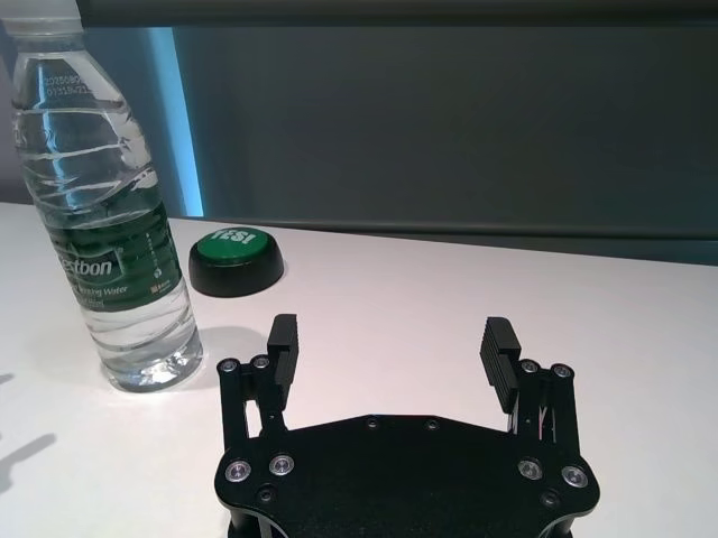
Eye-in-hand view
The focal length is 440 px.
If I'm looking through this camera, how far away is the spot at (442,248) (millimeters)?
466 mm
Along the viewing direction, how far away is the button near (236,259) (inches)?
15.0 in
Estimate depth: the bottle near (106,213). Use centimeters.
23.0 cm
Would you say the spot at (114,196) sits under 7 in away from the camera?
no
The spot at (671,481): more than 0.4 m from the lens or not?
no
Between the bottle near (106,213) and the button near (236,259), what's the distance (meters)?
0.154 m
